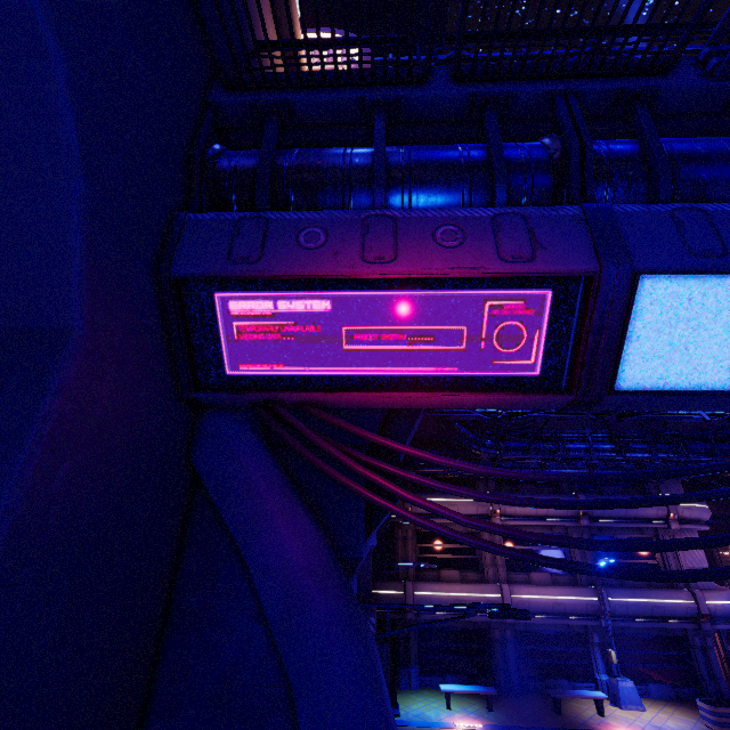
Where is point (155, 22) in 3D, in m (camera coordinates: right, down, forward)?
(-2.33, -3.81, 4.06)

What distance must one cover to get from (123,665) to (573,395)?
5.51 meters

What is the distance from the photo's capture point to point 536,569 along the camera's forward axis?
20.7m

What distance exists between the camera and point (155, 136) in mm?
4062

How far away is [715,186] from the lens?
4641 mm

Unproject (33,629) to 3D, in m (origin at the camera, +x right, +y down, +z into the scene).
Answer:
(-2.41, 1.92, 2.65)

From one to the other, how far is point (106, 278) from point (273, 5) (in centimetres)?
390

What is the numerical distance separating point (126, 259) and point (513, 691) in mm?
24408

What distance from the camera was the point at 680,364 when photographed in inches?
166

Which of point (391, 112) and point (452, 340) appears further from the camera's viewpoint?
point (391, 112)

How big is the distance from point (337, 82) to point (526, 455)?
48.4 ft

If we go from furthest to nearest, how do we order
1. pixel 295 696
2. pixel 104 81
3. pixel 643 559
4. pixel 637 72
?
pixel 643 559 → pixel 637 72 → pixel 295 696 → pixel 104 81

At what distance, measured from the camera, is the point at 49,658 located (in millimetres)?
2777

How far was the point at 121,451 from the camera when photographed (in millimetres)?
3539

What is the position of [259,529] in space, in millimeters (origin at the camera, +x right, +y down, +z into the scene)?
(-1249, 1951, 4320)

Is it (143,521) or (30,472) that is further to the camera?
(143,521)

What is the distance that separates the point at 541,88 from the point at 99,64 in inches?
202

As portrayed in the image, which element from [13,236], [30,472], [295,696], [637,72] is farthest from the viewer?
[637,72]

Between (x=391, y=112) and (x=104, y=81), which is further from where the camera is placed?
(x=391, y=112)

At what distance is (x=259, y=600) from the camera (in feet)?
13.2

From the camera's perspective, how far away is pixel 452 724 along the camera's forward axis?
14828 millimetres

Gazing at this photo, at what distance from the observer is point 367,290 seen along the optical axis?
4094 mm

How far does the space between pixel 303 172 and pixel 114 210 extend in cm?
241
